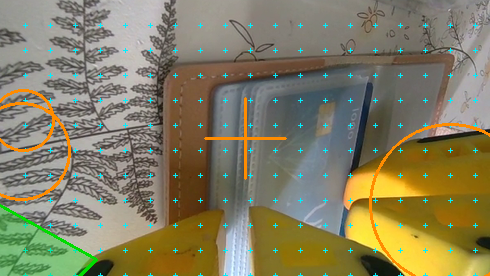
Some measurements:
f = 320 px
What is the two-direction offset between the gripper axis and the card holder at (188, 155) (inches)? Left 1 in / up 1 in.
